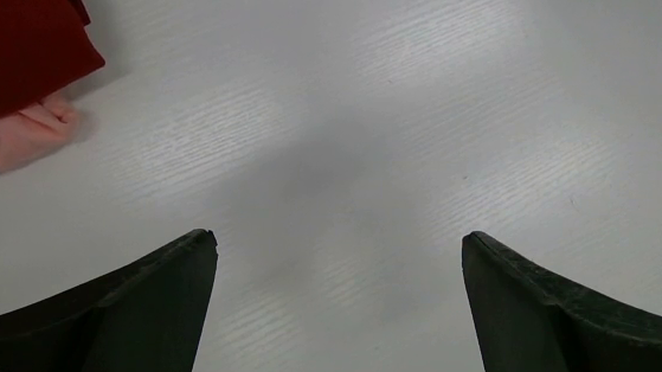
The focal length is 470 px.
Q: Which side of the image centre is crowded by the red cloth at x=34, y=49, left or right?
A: left
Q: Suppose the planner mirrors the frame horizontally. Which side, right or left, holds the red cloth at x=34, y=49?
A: right
